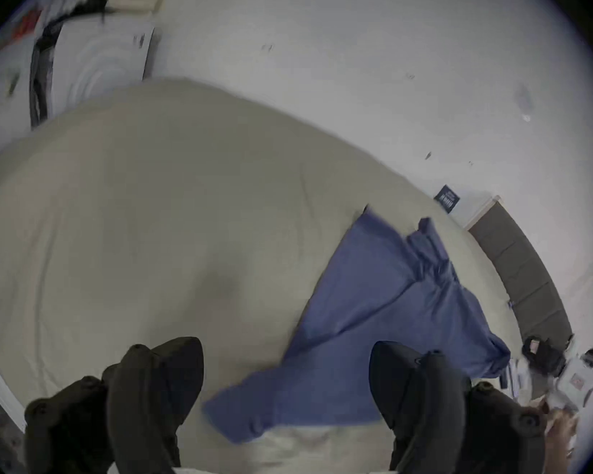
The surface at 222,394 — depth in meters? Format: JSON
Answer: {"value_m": 0.139}
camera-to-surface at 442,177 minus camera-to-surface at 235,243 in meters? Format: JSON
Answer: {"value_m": 0.746}
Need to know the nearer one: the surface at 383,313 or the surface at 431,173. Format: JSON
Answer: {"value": "surface at 383,313"}
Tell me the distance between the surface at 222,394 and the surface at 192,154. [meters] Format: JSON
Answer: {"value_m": 0.393}
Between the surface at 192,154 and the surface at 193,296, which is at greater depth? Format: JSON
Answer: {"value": "surface at 192,154"}
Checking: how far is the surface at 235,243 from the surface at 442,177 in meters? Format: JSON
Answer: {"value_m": 1.257}
